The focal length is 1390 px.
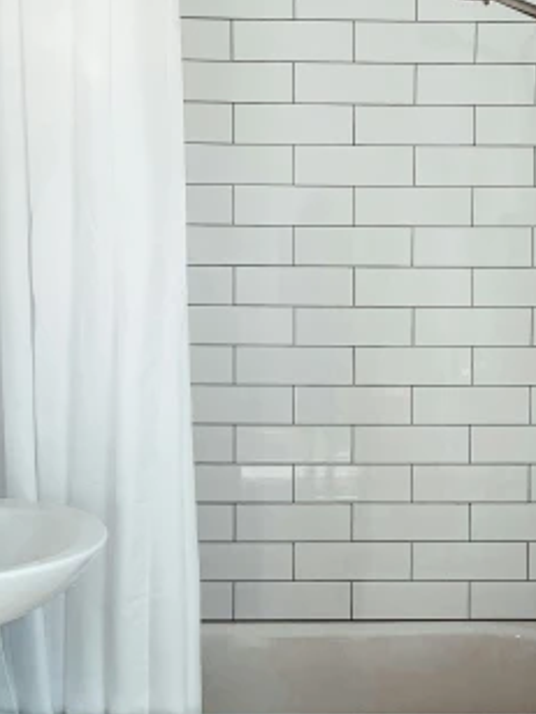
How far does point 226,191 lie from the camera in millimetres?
3519

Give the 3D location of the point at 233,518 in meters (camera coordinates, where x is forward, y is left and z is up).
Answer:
(3.59, 0.09, -0.42)

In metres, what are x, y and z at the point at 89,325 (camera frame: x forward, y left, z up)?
(2.74, 0.35, 0.06)

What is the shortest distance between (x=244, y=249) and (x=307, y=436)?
507 millimetres

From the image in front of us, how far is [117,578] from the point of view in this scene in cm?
281

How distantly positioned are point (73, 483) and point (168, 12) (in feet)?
3.09

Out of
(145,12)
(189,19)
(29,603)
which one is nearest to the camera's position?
(29,603)

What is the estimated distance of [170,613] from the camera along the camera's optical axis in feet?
9.26

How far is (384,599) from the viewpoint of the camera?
360 cm

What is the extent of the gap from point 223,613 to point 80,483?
93 centimetres

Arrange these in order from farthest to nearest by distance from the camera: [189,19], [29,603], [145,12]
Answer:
1. [189,19]
2. [145,12]
3. [29,603]

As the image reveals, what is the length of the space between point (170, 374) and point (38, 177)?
0.46m

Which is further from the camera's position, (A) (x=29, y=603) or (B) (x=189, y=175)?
(B) (x=189, y=175)

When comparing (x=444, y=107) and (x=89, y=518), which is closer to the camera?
(x=89, y=518)

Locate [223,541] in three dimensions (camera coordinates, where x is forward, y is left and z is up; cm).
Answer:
(359, 11, -48)

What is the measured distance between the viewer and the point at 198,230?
353 centimetres

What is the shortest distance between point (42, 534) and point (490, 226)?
1513 millimetres

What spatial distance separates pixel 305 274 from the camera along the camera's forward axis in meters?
3.53

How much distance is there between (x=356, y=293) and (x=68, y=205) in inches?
41.1

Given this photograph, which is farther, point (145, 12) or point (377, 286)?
point (377, 286)

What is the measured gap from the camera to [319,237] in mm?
3522

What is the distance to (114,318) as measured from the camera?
8.96 feet

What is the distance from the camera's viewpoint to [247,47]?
3.48 m
